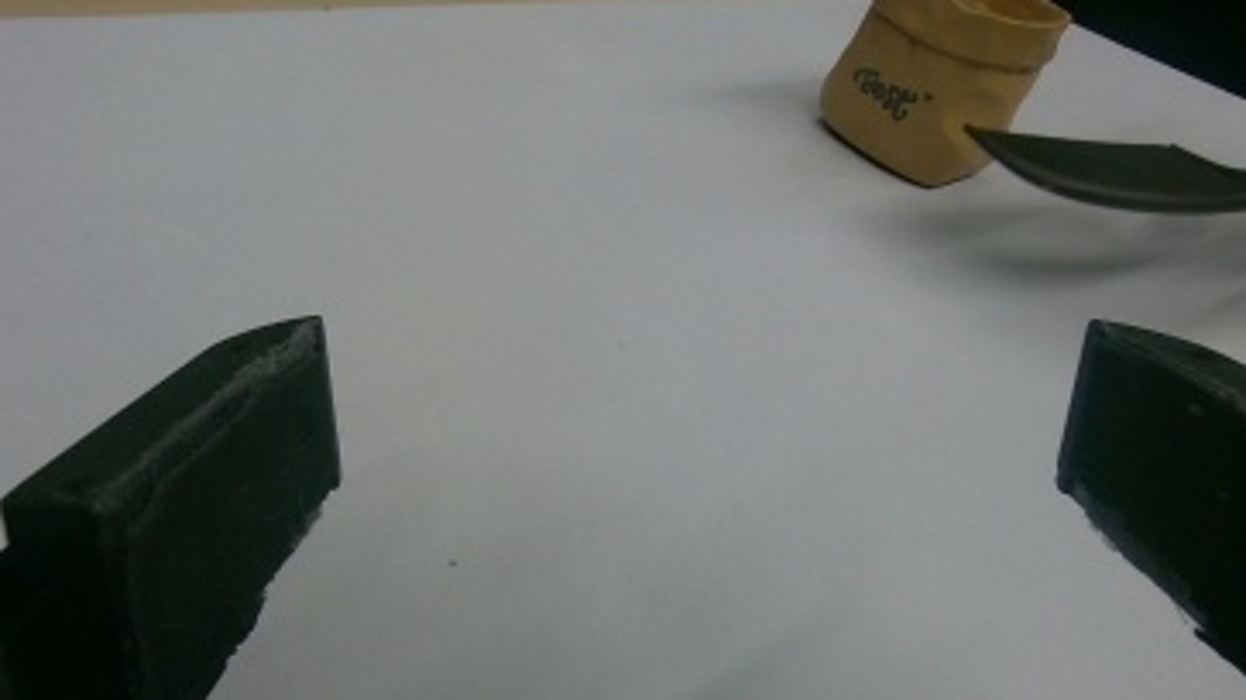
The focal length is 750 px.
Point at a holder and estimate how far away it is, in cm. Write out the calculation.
Position in the image: (938, 73)
Endpoints: (873, 2), (1024, 97)
Size in pixels = sqrt((1024 - 873)^2 + (97 - 2)^2) = 178 px
Physical size: about 7.5 cm
Distance from the camera = focal length * physical size / size in pixels = 750 * 7.5 / 178 = 31.6 cm
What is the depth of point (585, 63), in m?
0.368
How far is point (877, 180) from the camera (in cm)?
33.2
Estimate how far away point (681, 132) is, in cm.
33.0
